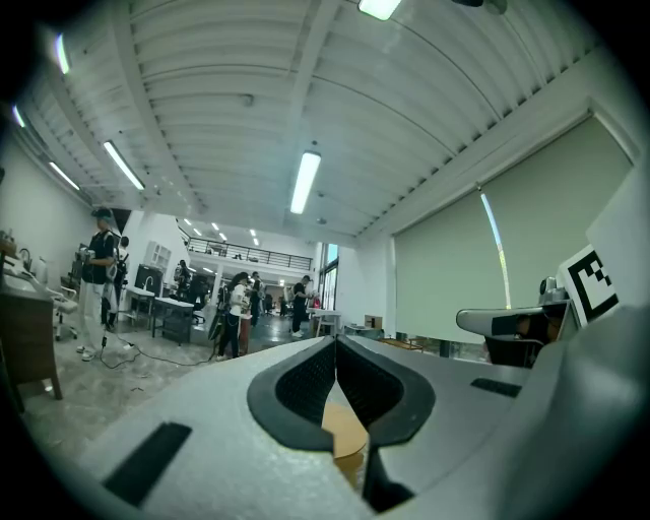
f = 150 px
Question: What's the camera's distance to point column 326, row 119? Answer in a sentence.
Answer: The camera is 4.1 feet from point column 326, row 119.

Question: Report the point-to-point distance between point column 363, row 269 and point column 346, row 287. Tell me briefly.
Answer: Close to 2.8 feet.

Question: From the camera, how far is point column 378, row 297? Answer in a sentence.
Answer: It's roughly 9.0 feet from the lens.

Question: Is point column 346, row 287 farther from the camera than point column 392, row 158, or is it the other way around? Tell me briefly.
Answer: Point column 346, row 287, I'd say.

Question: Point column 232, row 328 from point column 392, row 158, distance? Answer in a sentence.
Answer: The distance is about 10.8 feet.

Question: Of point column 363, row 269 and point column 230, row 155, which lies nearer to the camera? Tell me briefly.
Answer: Looks like point column 230, row 155.

